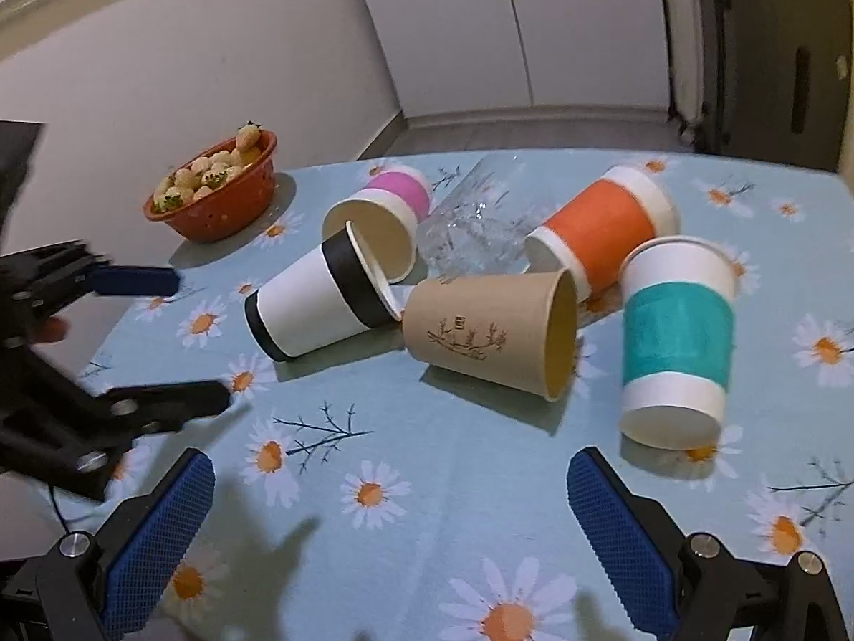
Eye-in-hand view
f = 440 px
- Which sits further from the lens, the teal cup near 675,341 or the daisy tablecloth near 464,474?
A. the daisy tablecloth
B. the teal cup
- A. the daisy tablecloth
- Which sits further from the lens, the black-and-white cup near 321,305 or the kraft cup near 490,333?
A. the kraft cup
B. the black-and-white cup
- B. the black-and-white cup
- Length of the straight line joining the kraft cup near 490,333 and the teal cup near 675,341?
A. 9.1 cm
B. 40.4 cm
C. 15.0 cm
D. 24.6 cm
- A. 9.1 cm
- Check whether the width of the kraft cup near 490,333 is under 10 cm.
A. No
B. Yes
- B. Yes
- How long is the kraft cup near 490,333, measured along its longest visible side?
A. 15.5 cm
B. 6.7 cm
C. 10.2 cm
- C. 10.2 cm
